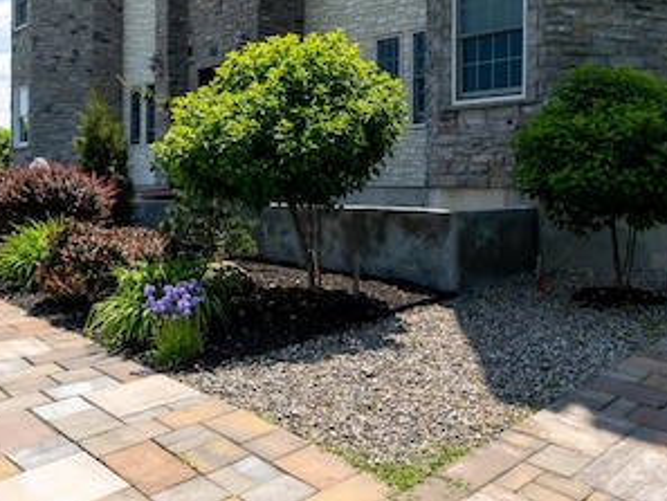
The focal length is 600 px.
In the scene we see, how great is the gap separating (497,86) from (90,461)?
5.84 meters

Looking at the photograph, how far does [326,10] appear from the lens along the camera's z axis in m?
11.6

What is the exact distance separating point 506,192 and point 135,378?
4587 mm

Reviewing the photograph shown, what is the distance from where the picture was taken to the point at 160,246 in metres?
6.40

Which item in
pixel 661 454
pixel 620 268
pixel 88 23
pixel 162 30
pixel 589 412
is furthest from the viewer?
pixel 88 23

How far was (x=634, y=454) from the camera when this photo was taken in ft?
9.12

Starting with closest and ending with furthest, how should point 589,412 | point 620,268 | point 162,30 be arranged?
point 589,412 → point 620,268 → point 162,30

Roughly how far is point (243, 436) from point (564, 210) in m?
3.46

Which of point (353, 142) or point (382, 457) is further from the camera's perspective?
point (353, 142)

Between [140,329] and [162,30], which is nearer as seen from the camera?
[140,329]

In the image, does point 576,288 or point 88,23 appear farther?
point 88,23

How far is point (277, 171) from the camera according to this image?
524 cm

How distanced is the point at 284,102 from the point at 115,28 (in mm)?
14802

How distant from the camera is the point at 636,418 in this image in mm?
3152

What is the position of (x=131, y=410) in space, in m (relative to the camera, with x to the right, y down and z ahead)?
(-1.07, 0.86, 3.88)

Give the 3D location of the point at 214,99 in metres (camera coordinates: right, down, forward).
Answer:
(-1.02, -1.38, 5.68)

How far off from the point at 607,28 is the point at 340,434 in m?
5.56

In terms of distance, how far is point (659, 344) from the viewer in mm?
4268

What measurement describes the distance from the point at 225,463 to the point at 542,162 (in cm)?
371

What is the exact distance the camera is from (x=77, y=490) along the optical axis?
2980 millimetres

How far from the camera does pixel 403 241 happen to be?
6524 millimetres

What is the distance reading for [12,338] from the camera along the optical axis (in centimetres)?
553

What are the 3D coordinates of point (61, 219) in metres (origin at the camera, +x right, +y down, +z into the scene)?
(-3.07, -0.45, 8.00)
